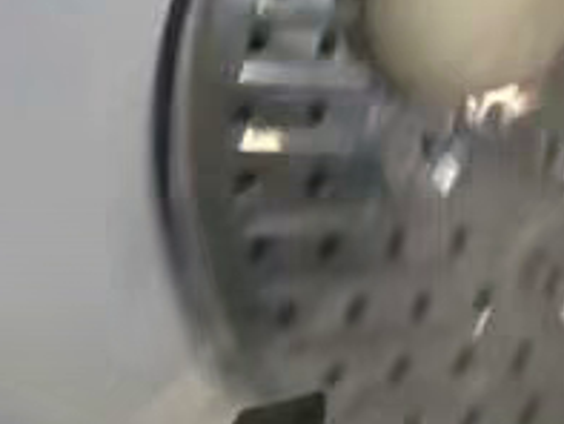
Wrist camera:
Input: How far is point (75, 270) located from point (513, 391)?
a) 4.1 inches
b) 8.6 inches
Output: b
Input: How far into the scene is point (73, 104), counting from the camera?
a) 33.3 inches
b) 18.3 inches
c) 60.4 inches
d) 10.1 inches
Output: b
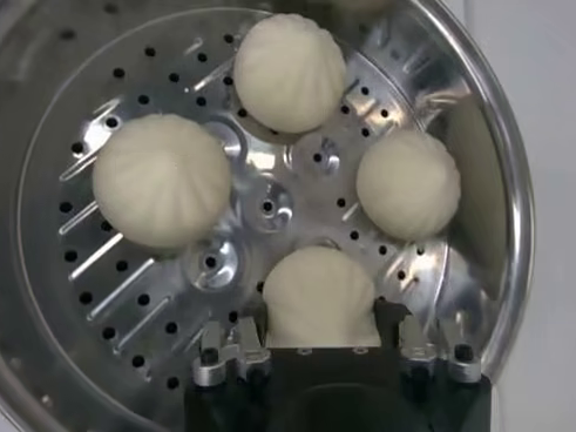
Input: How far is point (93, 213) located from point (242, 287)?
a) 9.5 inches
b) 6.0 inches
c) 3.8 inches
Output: c
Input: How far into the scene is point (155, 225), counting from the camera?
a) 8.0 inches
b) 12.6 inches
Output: a
